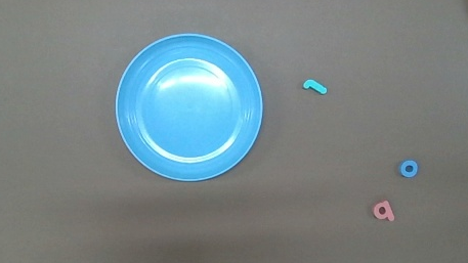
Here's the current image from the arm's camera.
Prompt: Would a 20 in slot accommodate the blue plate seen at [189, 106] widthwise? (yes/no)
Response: Yes.

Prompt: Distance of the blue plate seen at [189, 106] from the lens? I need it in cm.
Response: About 55.0 cm.

